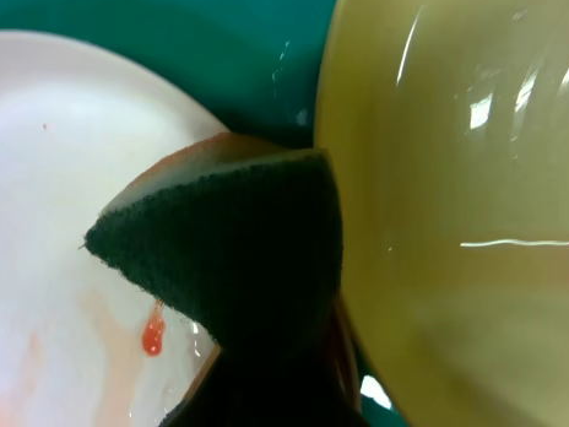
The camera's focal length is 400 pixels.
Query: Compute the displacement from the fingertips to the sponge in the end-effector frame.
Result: Left: 0.3 in / up: 1.5 in / back: 0.4 in
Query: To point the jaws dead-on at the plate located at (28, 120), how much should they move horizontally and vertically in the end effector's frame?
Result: Left: 2.9 in / up: 1.7 in
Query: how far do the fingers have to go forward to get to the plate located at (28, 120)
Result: Roughly 1.9 in
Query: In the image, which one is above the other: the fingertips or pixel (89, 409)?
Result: The fingertips
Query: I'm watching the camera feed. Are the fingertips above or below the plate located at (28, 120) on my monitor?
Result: Below
